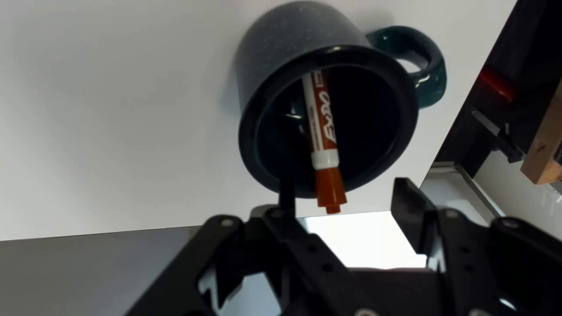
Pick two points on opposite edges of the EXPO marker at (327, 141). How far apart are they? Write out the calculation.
Physical span ~ 1.5 cm
Edges: (311, 144), (336, 140)
Span in pixels = sqrt((336 - 311)**2 + (144 - 140)**2) = 25 px
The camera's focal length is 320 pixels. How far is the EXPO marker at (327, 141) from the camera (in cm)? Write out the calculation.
Distance from the camera = focal length * physical span / span in pixels = 320 * 1.5 / 25 = 19.2 cm
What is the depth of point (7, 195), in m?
0.274
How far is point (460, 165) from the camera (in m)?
1.323
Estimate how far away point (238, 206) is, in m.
0.330
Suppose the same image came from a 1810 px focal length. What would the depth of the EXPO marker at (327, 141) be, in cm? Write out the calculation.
Distance from the camera = focal length * physical span / span in pixels = 1810 * 1.5 / 25 = 108.6 cm
